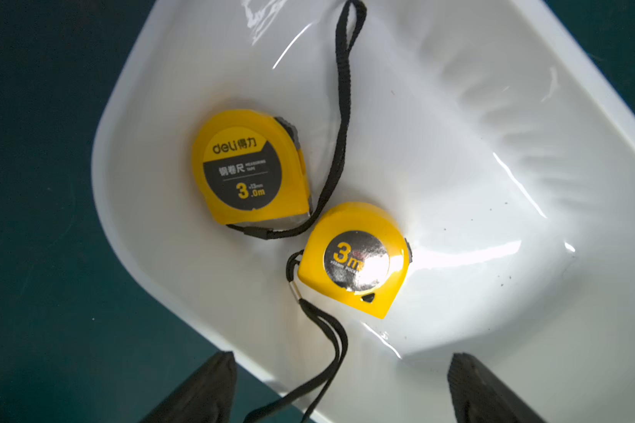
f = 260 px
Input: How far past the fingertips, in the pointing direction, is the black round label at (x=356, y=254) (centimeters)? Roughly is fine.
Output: Roughly 5 centimeters
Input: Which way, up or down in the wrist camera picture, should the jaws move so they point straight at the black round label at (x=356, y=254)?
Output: Up
